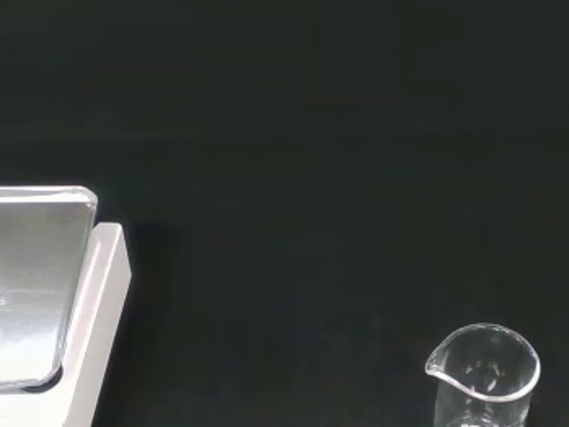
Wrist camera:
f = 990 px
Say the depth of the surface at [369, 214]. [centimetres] 73.5 cm.
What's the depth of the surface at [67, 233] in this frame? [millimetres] 622 mm.
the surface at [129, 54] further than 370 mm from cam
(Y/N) Y.
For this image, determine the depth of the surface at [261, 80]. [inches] 33.9 in.
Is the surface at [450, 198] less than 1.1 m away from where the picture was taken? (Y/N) Y.
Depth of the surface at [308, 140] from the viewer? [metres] 0.799 m.
